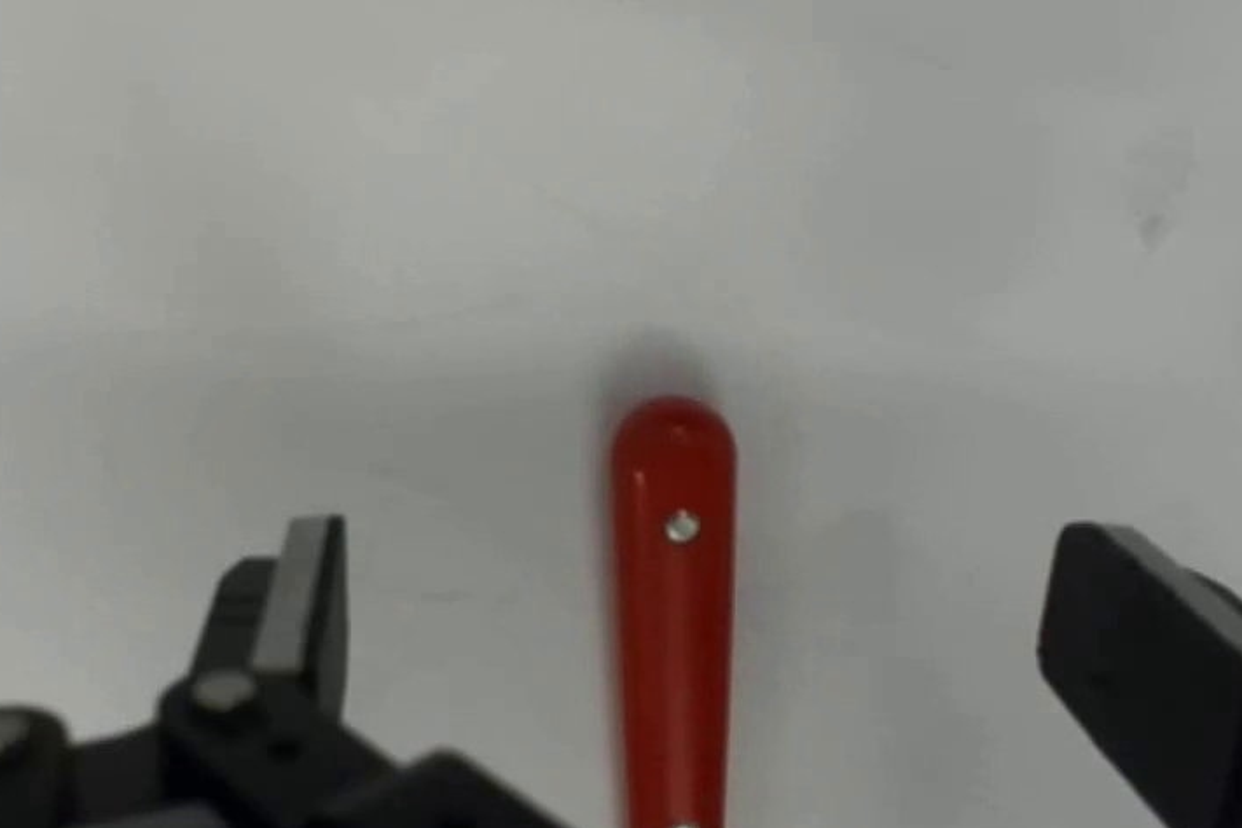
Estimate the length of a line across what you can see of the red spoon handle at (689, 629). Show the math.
Real span ≈ 1.8 cm
Endpoints: (610, 632), (733, 628)
Span in the image = sqrt((733 - 610)^2 + (632 - 628)^2) = 123 px
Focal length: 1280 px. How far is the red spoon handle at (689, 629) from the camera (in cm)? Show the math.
Distance from the camera = focal length * real span / span in the image = 1280 * 1.8 / 123 = 18.7 cm
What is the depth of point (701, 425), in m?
0.178
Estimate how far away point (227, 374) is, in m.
0.177
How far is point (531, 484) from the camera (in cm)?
18.5
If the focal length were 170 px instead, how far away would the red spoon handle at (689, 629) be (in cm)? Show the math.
Distance from the camera = focal length * real span / span in the image = 170 * 1.8 / 123 = 2.5 cm
